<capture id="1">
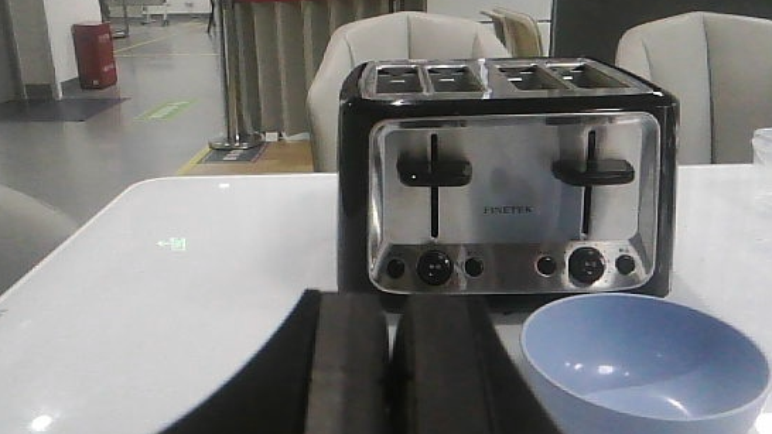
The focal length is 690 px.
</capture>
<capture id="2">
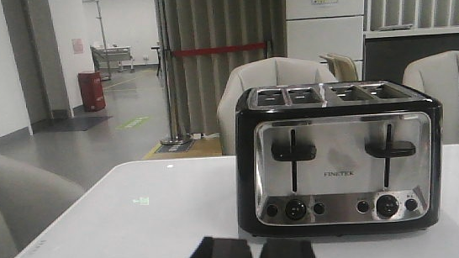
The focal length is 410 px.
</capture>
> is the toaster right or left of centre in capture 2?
Right.
